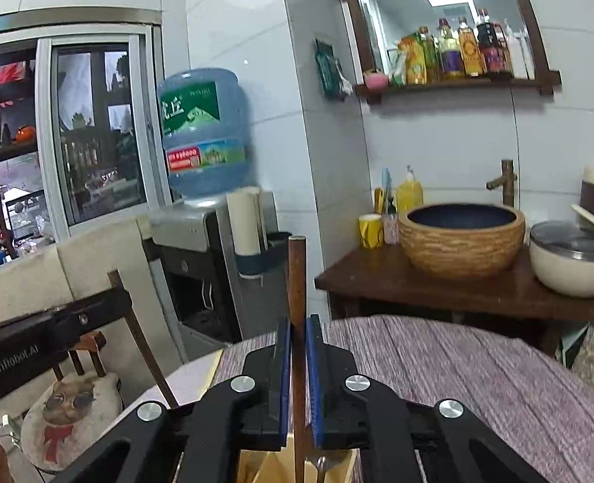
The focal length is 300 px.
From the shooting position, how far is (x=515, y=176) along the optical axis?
77.8 cm

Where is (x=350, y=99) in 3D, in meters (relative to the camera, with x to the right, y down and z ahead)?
(0.200, -0.527, 1.027)

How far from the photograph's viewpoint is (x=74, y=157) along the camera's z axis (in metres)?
0.786

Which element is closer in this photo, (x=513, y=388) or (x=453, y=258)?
(x=513, y=388)

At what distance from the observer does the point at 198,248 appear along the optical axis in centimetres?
79.3

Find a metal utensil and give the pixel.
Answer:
[319,481]

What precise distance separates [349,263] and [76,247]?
863mm

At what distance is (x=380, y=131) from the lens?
1.084 meters

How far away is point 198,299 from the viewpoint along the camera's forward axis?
102.8 centimetres

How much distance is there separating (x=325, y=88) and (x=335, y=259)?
549 millimetres

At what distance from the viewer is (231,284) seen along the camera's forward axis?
840mm

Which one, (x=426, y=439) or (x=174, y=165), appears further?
(x=174, y=165)

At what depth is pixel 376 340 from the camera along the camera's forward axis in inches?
21.15

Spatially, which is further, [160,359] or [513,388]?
[160,359]

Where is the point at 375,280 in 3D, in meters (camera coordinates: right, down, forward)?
(0.211, 0.104, 0.799)

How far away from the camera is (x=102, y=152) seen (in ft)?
2.876

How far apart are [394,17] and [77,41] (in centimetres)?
114.8

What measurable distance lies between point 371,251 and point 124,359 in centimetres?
94.0
